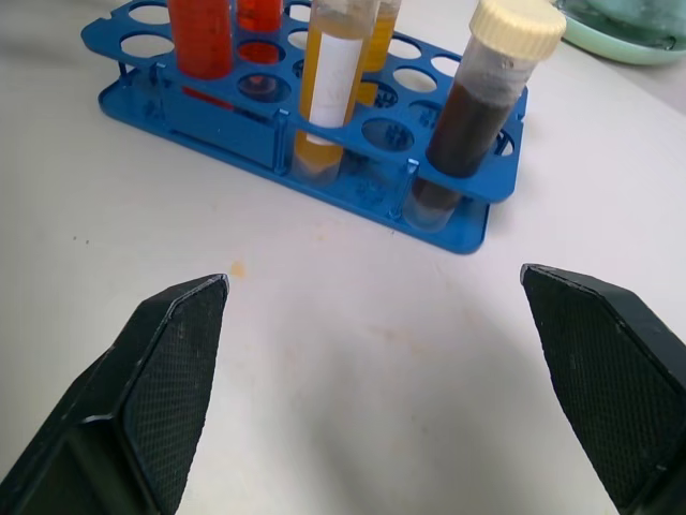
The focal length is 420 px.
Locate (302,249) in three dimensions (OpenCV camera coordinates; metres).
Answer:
(-0.018, -0.004, 0.224)

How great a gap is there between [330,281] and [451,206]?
7.7cm

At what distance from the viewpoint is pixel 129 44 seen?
279mm

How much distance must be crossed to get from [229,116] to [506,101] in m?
0.140

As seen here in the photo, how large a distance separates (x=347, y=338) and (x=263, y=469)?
66 millimetres

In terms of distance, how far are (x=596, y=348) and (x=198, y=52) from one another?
21.7 cm

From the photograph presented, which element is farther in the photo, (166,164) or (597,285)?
(166,164)

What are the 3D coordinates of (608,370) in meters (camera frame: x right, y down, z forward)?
(0.046, 0.019, 0.070)

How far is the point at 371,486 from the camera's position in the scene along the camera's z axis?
161mm

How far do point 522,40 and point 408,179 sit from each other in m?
0.080

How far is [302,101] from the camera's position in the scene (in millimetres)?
213

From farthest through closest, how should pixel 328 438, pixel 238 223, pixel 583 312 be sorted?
1. pixel 238 223
2. pixel 328 438
3. pixel 583 312

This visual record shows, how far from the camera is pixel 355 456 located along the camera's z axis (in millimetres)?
166

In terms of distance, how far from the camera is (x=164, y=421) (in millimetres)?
66

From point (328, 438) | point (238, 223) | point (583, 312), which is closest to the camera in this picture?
point (583, 312)

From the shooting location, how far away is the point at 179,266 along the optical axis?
0.205 m

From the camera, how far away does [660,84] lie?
431 millimetres

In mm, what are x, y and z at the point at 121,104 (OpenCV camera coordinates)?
(-134, -94, 260)

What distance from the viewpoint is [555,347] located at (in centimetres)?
8.6

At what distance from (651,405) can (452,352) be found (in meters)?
0.141

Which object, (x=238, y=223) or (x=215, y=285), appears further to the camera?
(x=238, y=223)

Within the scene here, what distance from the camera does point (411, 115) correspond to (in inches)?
9.33

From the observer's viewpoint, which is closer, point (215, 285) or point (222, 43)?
point (215, 285)
